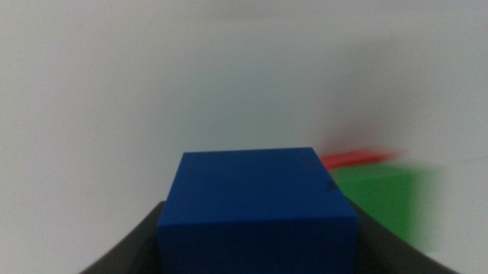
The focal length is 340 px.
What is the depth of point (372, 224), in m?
0.095
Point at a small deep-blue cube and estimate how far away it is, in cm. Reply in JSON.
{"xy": [260, 217], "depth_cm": 8.9}
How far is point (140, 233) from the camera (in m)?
0.094
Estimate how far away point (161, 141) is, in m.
0.289
